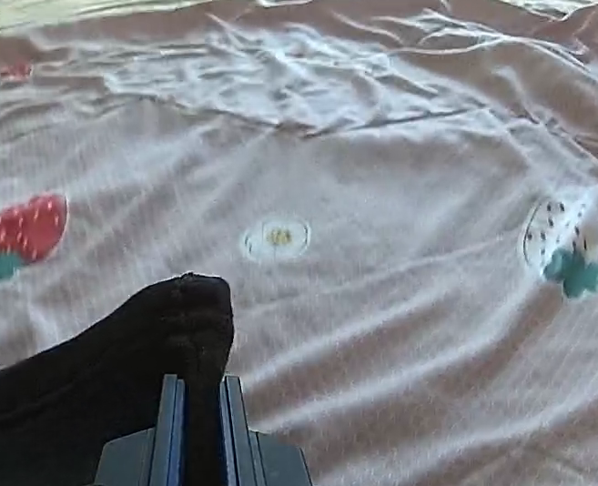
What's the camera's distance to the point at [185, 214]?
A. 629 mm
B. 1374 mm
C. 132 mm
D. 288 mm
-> D.
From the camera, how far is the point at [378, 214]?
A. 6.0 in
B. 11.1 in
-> B.
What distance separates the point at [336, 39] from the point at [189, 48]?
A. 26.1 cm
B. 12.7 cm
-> B.
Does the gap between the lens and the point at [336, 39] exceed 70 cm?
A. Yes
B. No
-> B.
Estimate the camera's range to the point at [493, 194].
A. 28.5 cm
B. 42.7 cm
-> A.
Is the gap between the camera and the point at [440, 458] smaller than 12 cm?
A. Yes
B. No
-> B.
